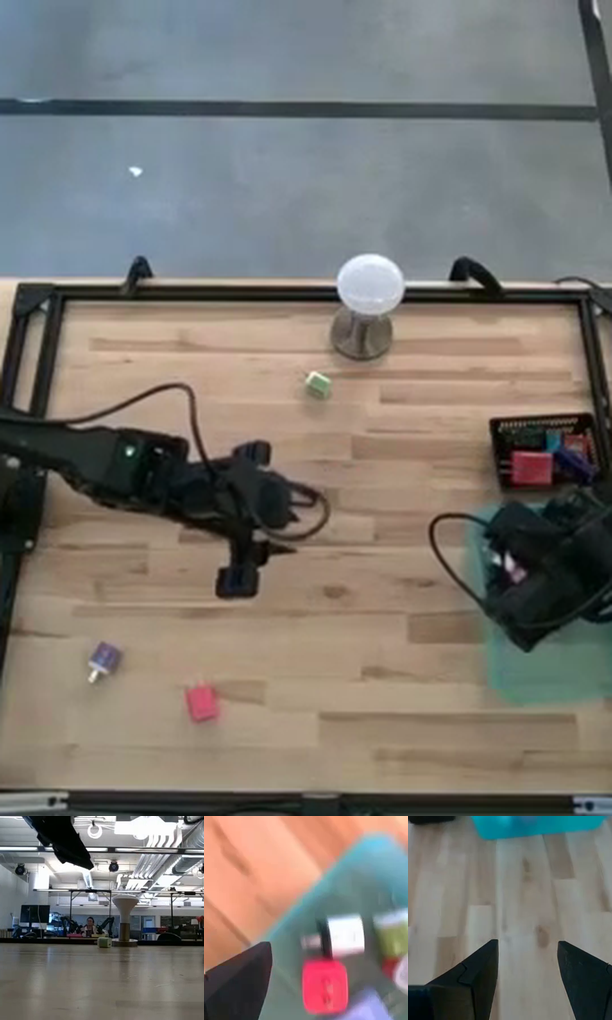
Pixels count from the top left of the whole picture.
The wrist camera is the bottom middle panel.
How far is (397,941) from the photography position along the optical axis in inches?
7.93

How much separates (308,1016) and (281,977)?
0.04m

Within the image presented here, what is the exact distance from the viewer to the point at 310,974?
189 mm

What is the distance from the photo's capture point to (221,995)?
68 mm

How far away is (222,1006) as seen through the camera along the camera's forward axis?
0.07 meters

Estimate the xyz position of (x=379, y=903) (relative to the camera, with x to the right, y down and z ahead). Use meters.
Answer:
(0.069, -0.014, 0.226)

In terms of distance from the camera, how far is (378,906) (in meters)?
0.23

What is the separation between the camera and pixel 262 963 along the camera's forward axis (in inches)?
3.77

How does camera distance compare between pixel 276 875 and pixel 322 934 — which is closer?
pixel 322 934

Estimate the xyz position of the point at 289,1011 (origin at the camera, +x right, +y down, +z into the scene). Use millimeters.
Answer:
(-14, 83, 228)

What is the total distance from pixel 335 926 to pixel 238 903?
0.09m

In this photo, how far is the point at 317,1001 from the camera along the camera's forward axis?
190mm

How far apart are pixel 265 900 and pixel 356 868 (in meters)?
0.09

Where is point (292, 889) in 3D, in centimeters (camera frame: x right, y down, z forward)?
(-1.2, -2.6, 22.4)

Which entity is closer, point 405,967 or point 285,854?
point 405,967

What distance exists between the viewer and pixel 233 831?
218mm

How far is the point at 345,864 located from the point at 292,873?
0.160ft

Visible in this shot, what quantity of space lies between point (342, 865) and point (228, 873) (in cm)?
10.1

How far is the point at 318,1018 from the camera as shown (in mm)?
231

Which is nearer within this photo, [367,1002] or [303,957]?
[367,1002]

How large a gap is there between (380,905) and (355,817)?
85 mm
